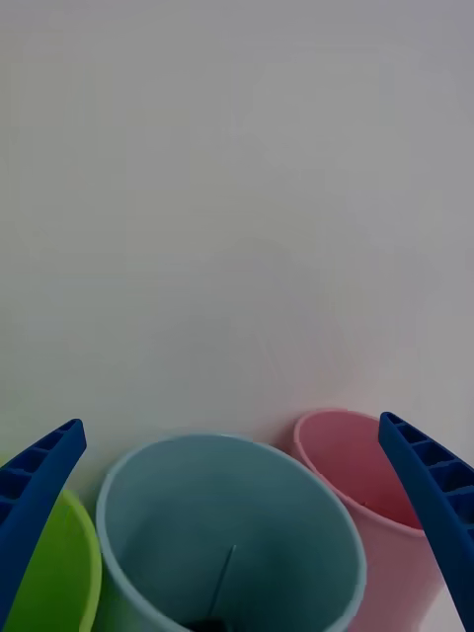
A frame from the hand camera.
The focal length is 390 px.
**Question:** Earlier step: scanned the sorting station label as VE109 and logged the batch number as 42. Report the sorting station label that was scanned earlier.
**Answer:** VE109

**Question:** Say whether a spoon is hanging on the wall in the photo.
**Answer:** No, there is no spoon hanging on the wall.

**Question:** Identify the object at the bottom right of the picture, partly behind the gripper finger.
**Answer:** It is a pink, round, open-topped container like a bin or cup.

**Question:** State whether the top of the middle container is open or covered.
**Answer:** Open

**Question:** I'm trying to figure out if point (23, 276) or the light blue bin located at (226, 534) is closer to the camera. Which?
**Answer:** point (23, 276)

